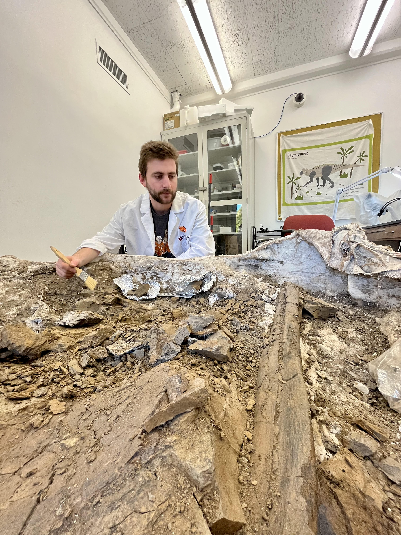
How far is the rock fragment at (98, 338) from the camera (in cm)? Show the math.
Edges: (79, 348), (112, 328)
Actual size ≈ 12.0 cm
Size in the image = √((112 - 79)² + (348 - 328)²) = 39 px
Focal length ≈ 230 px
Distance = focal length · actual size / size in the image = 230 · 12.0 / 39 = 70.8 cm
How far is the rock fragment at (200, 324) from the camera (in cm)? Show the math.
Edges: (187, 320), (214, 320)
Actual size ≈ 8.3 cm
Size in the image = 214 - 187 = 27 px
Distance = focal length · actual size / size in the image = 230 · 8.3 / 27 = 70.7 cm
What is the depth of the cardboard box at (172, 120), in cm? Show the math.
Edges: (171, 112), (171, 128)
Actual size ≈ 24.6 cm
Size in the image = 128 - 112 = 16 px
Distance = focal length · actual size / size in the image = 230 · 24.6 / 16 = 353.6 cm
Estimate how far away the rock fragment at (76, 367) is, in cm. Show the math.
Edges: (75, 359), (75, 374)
Actual size ≈ 4.1 cm
Size in the image = 374 - 359 = 15 px
Distance = focal length · actual size / size in the image = 230 · 4.1 / 15 = 62.9 cm
